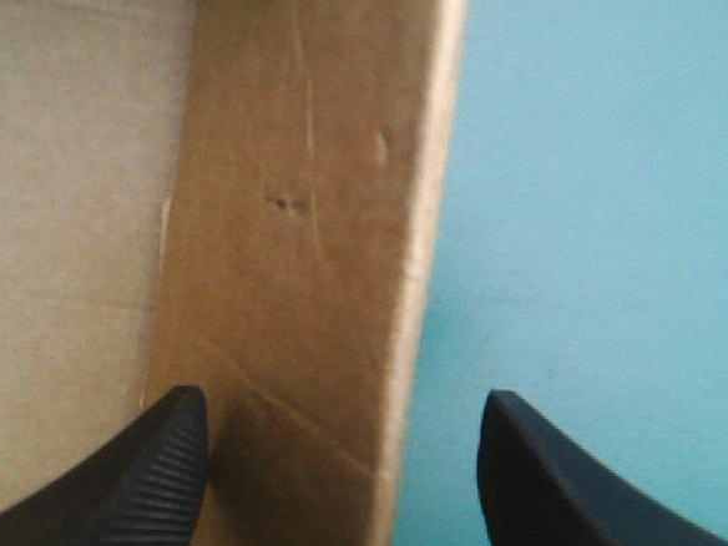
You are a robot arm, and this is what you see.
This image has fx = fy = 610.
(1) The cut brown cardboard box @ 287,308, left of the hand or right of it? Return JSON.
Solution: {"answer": "left"}
